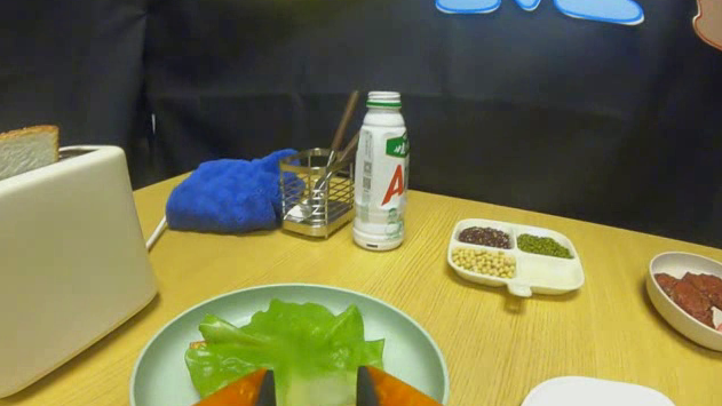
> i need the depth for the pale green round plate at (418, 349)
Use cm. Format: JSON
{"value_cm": 24.3}
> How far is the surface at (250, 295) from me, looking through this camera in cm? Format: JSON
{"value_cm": 29.0}
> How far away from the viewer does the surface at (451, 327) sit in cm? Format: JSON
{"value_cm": 30.2}
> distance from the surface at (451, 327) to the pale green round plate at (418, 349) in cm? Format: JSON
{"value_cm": 7.0}
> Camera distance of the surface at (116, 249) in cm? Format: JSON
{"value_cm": 25.1}
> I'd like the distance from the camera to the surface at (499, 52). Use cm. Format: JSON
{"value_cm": 53.6}
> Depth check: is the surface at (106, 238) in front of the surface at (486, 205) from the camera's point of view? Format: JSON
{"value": true}
